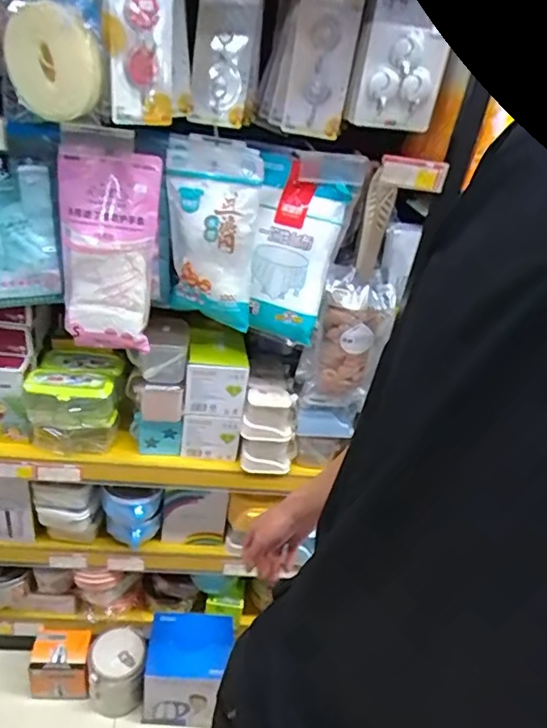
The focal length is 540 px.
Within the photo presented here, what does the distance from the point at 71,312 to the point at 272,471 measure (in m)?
0.520

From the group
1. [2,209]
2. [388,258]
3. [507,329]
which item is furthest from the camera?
[388,258]

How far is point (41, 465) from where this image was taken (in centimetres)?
105.1

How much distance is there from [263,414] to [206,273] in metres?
0.316

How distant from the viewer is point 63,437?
106.6 centimetres

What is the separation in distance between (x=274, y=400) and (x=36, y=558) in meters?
0.673

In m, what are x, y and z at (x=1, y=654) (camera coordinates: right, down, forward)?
(-0.685, 0.734, 1.288)

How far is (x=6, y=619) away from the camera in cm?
128.1

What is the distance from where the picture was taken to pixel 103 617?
1.302 metres

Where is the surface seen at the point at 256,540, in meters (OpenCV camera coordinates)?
(-0.023, 0.237, 0.716)

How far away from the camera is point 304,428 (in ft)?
3.653

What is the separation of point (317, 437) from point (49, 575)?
0.732 metres

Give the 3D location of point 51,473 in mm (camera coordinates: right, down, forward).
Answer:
(-451, 223, 1060)

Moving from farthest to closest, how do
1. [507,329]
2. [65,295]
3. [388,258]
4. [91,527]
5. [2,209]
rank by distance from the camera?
[91,527]
[388,258]
[65,295]
[2,209]
[507,329]

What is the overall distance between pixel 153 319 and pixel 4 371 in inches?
11.81

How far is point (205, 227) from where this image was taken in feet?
2.886

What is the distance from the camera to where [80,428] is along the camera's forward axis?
1052mm

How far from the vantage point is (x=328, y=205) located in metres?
0.928

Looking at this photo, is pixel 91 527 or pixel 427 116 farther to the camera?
pixel 91 527

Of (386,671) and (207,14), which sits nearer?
(386,671)

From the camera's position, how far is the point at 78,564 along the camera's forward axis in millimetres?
1214

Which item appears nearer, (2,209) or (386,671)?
(386,671)

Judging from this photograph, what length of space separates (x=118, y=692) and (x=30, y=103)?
1.257 m
